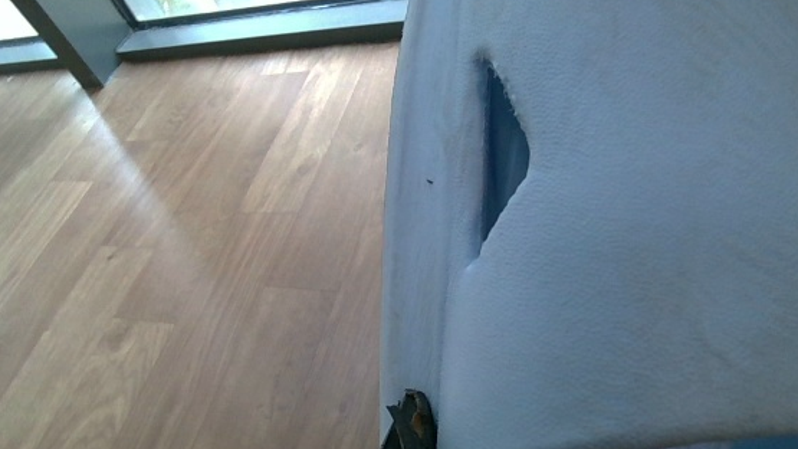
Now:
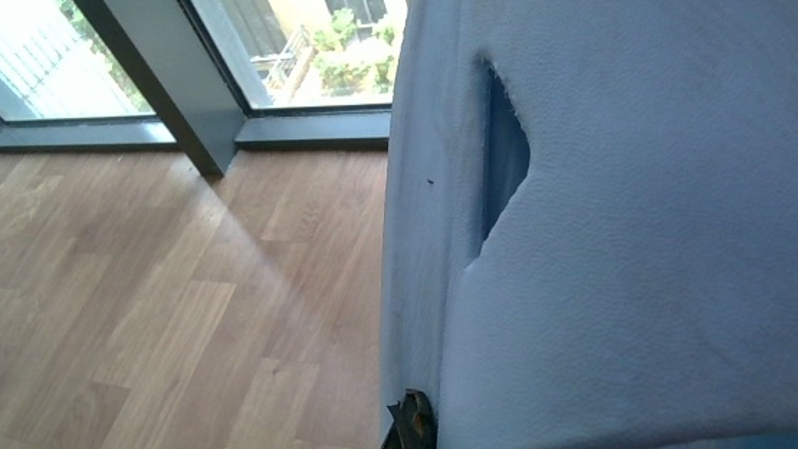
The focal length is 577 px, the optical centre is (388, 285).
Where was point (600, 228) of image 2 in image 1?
moved
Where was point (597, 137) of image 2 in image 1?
moved
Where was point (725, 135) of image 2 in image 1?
moved
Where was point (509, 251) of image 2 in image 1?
moved
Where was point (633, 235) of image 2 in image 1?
moved
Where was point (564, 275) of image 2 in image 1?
moved
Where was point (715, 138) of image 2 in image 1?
moved
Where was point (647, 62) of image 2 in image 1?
moved
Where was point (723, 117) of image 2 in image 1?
moved
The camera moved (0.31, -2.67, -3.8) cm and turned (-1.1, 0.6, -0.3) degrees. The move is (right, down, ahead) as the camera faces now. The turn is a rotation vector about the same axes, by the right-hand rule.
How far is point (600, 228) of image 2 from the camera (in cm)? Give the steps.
Match in image 1: it moved, so can't triangulate
Depth by eye ≈ 6.6 cm
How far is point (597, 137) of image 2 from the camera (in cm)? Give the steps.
Match in image 1: it moved, so can't triangulate
Depth by eye ≈ 6.8 cm
